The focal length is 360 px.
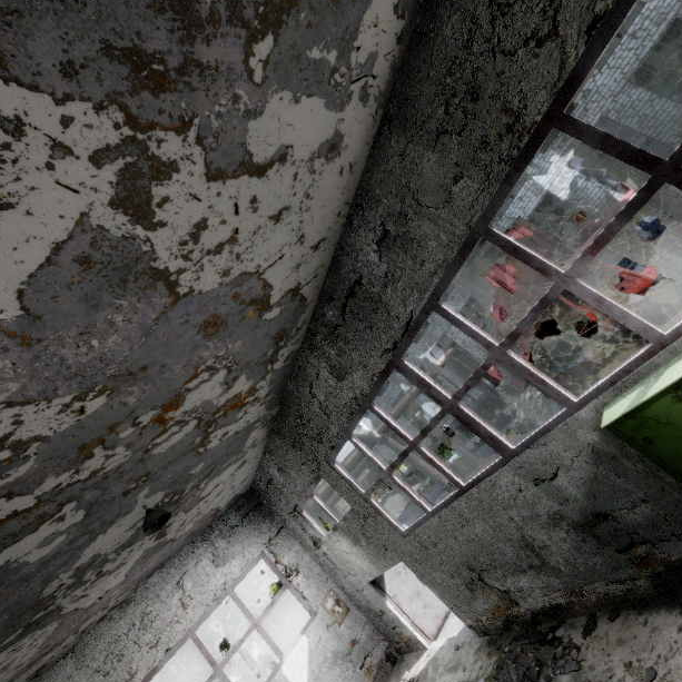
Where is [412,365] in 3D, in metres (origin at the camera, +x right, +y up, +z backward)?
(1.24, -0.43, -6.23)

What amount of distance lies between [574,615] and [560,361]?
9391mm

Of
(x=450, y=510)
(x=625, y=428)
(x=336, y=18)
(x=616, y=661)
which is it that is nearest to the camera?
(x=336, y=18)

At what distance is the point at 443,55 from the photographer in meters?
4.02

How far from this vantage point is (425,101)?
4.32 m

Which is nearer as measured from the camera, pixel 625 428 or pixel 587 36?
pixel 587 36

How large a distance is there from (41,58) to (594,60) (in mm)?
4416

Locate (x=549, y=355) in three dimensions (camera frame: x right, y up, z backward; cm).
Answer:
(866, -60, -1495)

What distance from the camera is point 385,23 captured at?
3.73 m

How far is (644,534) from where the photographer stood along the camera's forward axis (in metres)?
4.87

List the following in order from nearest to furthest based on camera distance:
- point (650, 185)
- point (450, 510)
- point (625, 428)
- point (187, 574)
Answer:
point (650, 185), point (625, 428), point (450, 510), point (187, 574)

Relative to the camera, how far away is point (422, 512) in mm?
23443

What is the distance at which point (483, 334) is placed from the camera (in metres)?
5.18

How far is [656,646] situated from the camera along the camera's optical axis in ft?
15.4

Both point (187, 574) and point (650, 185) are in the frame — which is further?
point (187, 574)

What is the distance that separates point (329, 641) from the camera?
34.7 feet

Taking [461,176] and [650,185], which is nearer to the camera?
[650,185]

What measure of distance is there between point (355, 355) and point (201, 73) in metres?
4.93

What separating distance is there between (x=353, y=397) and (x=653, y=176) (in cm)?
551

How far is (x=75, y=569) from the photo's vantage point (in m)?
6.25

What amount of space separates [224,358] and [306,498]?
6.70m

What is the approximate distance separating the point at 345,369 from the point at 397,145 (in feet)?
13.3

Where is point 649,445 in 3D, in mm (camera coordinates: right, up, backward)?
(3387, -1150, -3961)
